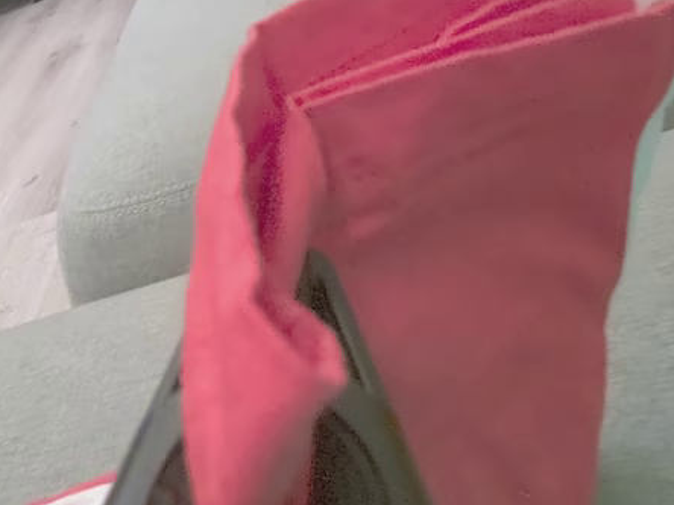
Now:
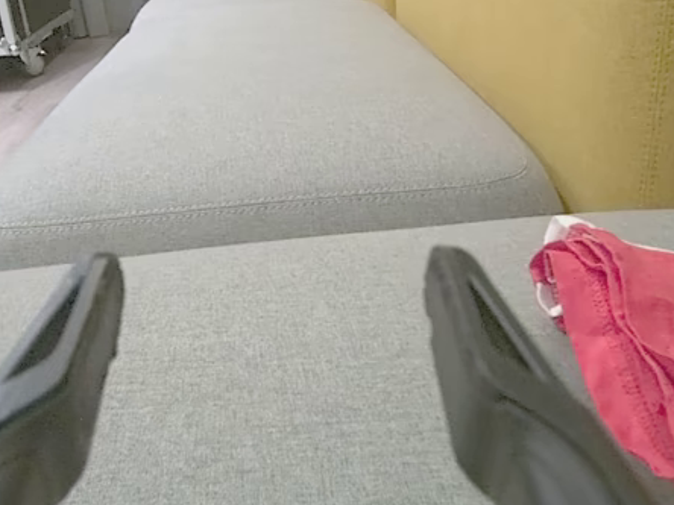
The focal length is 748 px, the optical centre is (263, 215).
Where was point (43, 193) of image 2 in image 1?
[138, 155]
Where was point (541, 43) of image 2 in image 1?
out of view
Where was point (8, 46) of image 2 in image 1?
out of view
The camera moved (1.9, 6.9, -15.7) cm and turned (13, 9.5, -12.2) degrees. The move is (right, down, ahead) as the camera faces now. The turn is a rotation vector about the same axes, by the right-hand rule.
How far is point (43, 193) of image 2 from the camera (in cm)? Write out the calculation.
Match in image 1: (138, 155)
Lens distortion: small
With the camera's turn undone = (138, 155) rotated by (-13, -9.5, 12.2) degrees = (3, 286)
Parallax in y = 286 − 193 = 93 px
Pixels from centre = 286 − 215 = 71 px
Depth = (focal length × move down − pixels from centre × move ahead) ÷ parallax = (748 × 6.9 − 71 × (-15.7)) ÷ 93 = (5161.2 − (-1114.7)) ÷ 93 = 6275.9 ÷ 93 = 67.5 cm
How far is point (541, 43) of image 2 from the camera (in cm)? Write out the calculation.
Match in image 1: out of view, so can't triangulate
Depth by eye ≈ 73.4 cm
